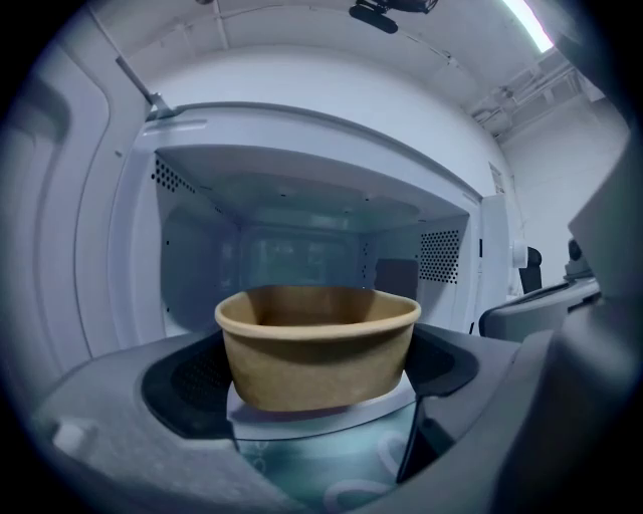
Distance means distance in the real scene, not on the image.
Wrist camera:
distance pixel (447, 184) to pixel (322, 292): 20.8 cm
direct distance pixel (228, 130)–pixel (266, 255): 27.6 cm
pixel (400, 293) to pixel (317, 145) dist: 24.2 cm
